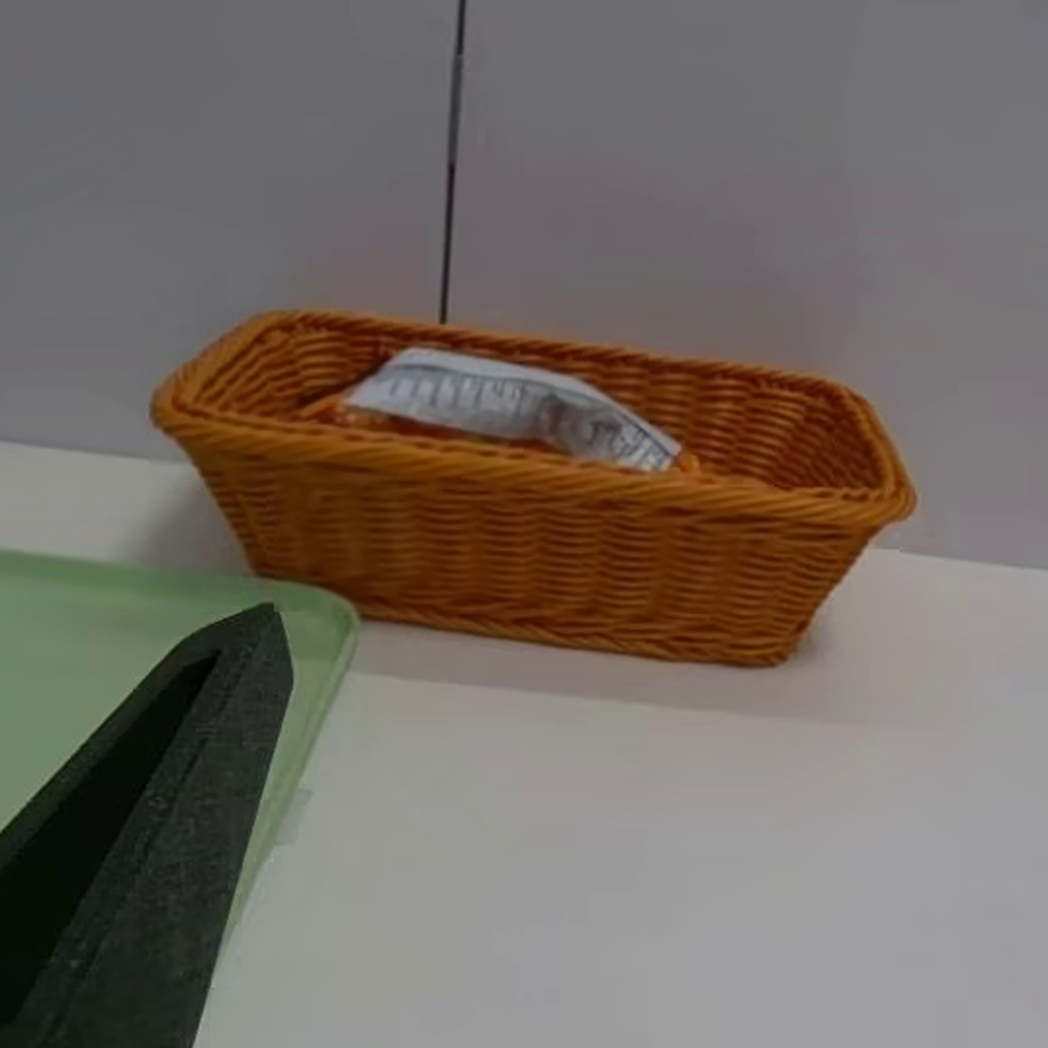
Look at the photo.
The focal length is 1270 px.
The longest visible dimension of the orange basket at pixel (679, 566) is 255 mm.
